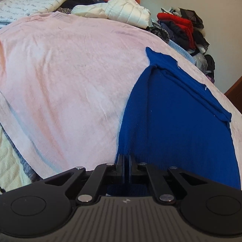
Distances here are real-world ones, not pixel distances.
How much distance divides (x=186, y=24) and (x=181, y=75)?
1.557m

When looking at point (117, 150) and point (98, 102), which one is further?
point (98, 102)

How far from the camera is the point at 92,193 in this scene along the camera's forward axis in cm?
6.2

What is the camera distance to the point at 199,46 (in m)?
1.597

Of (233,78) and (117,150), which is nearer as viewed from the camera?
(117,150)

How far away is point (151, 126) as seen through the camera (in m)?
0.231

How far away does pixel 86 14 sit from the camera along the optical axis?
568 millimetres

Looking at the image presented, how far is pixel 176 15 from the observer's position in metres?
1.432

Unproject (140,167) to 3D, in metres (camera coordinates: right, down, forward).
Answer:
(0.015, 0.036, 0.103)

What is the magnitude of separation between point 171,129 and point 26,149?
24.6 cm

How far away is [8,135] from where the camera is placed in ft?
0.485

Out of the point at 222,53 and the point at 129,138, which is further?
the point at 222,53

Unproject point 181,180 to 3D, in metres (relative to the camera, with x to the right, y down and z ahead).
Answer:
(0.036, 0.036, 0.072)

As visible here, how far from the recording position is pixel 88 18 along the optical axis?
1.726 feet

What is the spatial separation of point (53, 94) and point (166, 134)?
0.644ft

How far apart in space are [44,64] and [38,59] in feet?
0.072

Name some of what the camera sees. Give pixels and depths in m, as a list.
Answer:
- pink blanket [62, 83]: 0.208 m
- blue knit sweater [180, 119]: 0.286 m
- white puffy jacket [128, 13]: 0.648 m

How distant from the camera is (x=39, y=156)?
15.4cm
